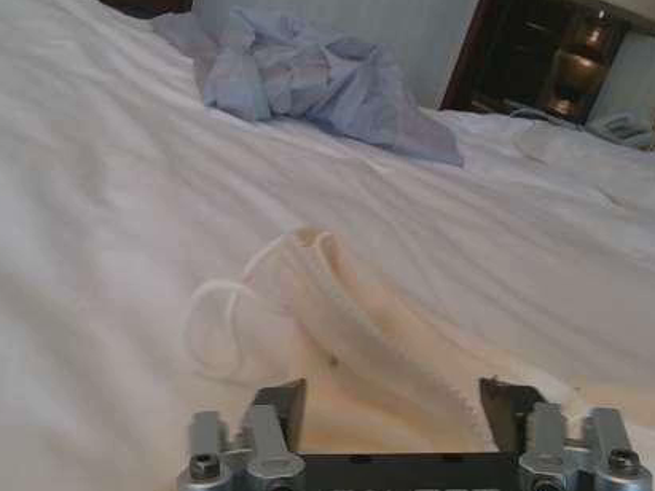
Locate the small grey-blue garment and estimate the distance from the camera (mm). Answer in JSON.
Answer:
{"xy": [311, 80], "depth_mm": 796}

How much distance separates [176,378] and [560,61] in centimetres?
245.1

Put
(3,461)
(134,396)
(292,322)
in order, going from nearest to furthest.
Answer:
(3,461), (134,396), (292,322)

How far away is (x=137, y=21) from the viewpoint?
1220mm

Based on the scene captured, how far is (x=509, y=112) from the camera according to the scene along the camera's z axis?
2.249 meters

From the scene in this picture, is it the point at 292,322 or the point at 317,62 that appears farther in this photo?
the point at 317,62

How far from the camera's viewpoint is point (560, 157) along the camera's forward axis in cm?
127.0

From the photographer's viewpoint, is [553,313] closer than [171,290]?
No

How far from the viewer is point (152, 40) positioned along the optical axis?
1.061 metres

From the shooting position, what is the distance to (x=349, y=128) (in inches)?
33.48

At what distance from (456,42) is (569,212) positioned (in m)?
2.978

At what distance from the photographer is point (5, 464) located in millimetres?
205

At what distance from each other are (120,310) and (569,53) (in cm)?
243.2

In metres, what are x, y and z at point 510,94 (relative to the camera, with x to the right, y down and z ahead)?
(1.039, -0.850, 3.513)

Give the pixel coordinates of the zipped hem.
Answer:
[373, 333]

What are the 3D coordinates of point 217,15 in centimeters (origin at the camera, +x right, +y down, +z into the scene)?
(-53.1, -112.2, 310.7)

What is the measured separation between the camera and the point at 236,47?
85.2cm

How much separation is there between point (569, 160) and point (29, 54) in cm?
97.6

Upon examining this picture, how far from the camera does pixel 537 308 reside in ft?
1.576
